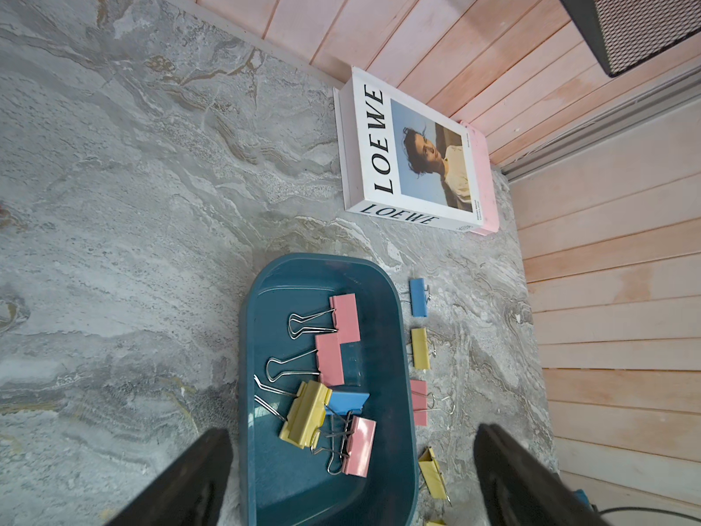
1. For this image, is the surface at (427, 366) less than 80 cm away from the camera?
Yes.
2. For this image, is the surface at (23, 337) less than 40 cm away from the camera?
Yes.
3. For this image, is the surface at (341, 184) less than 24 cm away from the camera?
No.
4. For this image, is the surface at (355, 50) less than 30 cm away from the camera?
No.
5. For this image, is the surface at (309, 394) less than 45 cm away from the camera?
Yes.
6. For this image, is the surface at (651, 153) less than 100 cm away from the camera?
Yes.
